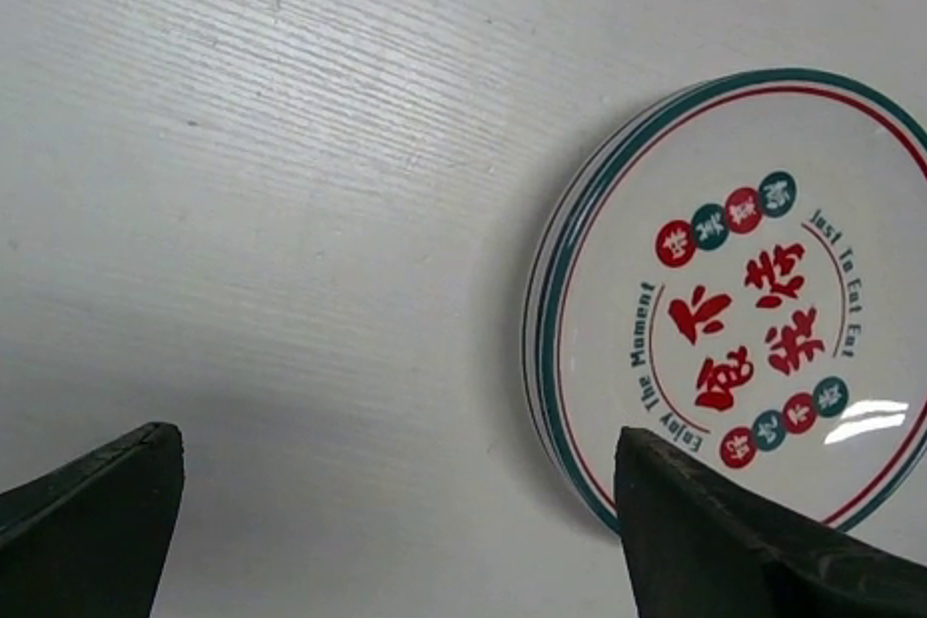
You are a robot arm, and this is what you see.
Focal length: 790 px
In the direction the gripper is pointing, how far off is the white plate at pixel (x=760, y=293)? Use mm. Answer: 143 millimeters.
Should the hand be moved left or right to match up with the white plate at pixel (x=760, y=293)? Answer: Right.
